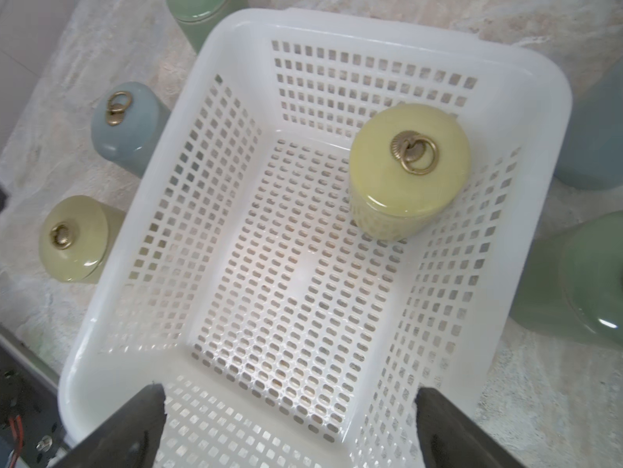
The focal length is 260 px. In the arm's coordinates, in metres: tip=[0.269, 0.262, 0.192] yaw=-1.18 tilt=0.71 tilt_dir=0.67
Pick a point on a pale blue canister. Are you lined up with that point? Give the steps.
Pale blue canister: pixel (129, 117)
Where the gripper would land if lowered vertically: (332, 338)
Gap right in the image ≈ -0.183 m
Gap up in the image ≈ 0.198 m
Image right, in the arm's axes = (cos(yaw), sin(yaw)) = (cos(-1.18), sin(-1.18)) = (0.381, -0.925)
Image up, in the arm's axes = (-sin(yaw), cos(yaw)) = (0.925, 0.381)
Move = gap right × image right + gap up × image up = -0.183 × (0.381, -0.925) + 0.198 × (0.925, 0.381) = (0.113, 0.245) m
Target = tip + move = (0.269, 0.262) + (0.113, 0.245) = (0.382, 0.507) m
Length of the move = √(0.113² + 0.245²) = 0.270 m
Lined up (within 0.02 m)? 0.270 ≥ 0.02, so no
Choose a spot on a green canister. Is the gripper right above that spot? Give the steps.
Green canister: pixel (594, 295)
Where the gripper would land if lowered vertically: (332, 338)
Gap right in the image ≈ 0.161 m
Gap up in the image ≈ 0.036 m
Image right, in the arm's axes = (cos(yaw), sin(yaw)) = (cos(-1.18), sin(-1.18)) = (0.381, -0.925)
Image up, in the arm's axes = (-sin(yaw), cos(yaw)) = (0.925, 0.381)
Move = gap right × image right + gap up × image up = 0.161 × (0.381, -0.925) + 0.036 × (0.925, 0.381) = (0.095, -0.135) m
Target = tip + move = (0.269, 0.262) + (0.095, -0.135) = (0.364, 0.127) m
Length of the move = √(0.095² + (-0.135)²) = 0.165 m
Lined up (within 0.02 m)? 0.165 ≥ 0.02, so no
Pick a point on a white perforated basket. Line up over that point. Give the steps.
White perforated basket: pixel (290, 324)
Where the gripper would land if lowered vertically: (332, 338)
Gap right in the image ≈ -0.044 m
Gap up in the image ≈ 0.013 m
Image right, in the arm's axes = (cos(yaw), sin(yaw)) = (cos(-1.18), sin(-1.18)) = (0.381, -0.925)
Image up, in the arm's axes = (-sin(yaw), cos(yaw)) = (0.925, 0.381)
Move = gap right × image right + gap up × image up = -0.044 × (0.381, -0.925) + 0.013 × (0.925, 0.381) = (-0.005, 0.046) m
Target = tip + move = (0.269, 0.262) + (-0.005, 0.046) = (0.264, 0.308) m
Length of the move = √((-0.005)² + 0.046²) = 0.046 m
Lined up before the move (within 0.02 m)? 0.046 ≥ 0.02, so no
